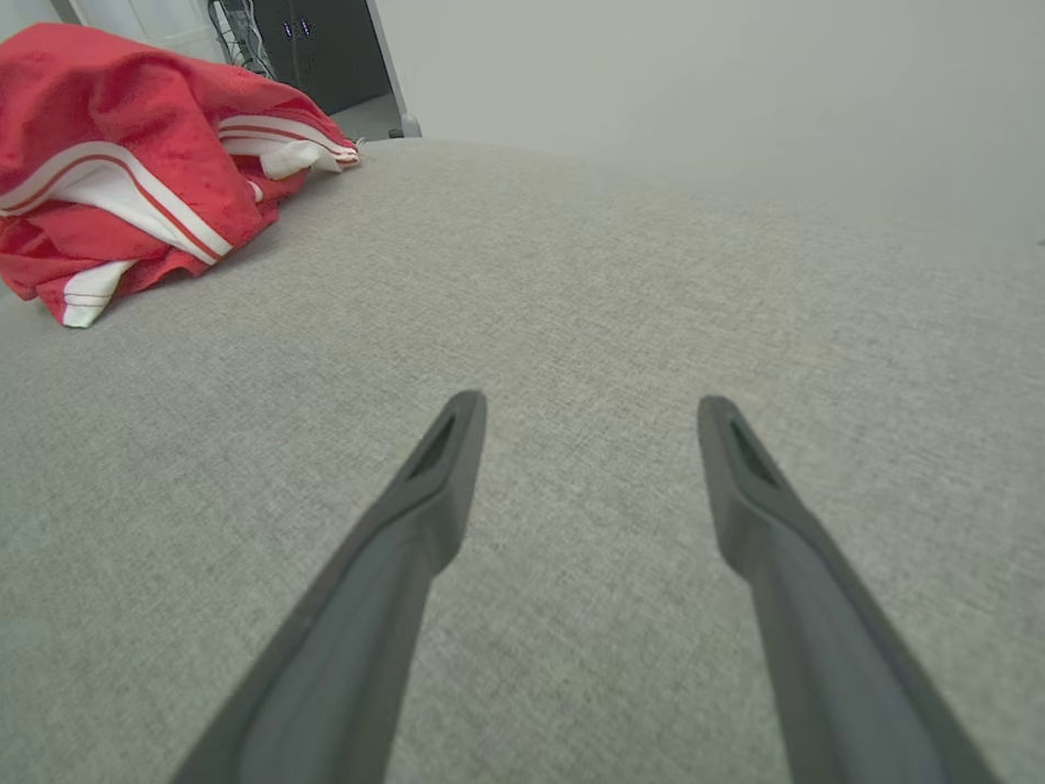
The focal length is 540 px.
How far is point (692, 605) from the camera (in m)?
0.131
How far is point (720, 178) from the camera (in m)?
0.643
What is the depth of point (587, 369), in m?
0.199
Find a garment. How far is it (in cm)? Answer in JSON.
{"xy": [113, 164], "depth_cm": 27.1}
